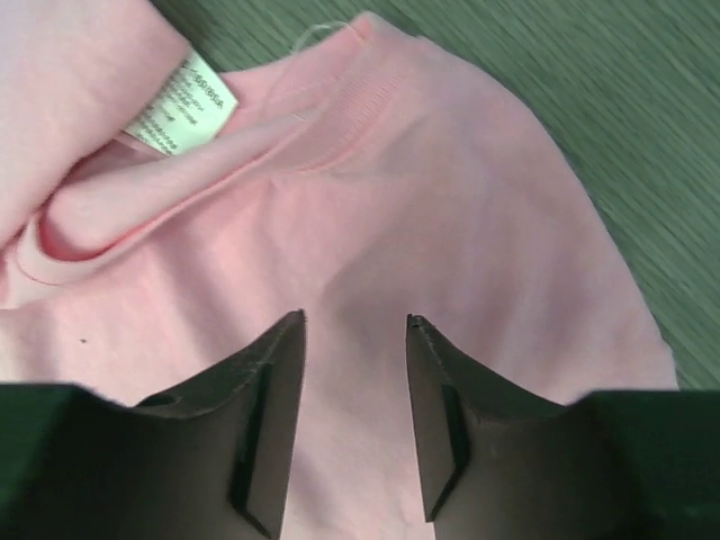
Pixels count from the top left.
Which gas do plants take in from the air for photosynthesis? carbon dioxide
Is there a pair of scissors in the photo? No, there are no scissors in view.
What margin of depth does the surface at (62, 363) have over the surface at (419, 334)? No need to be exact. 7 cm.
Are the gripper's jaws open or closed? open
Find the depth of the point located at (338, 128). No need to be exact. 16 cm.
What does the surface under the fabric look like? a dark greenish-grey surface with a streaky grain
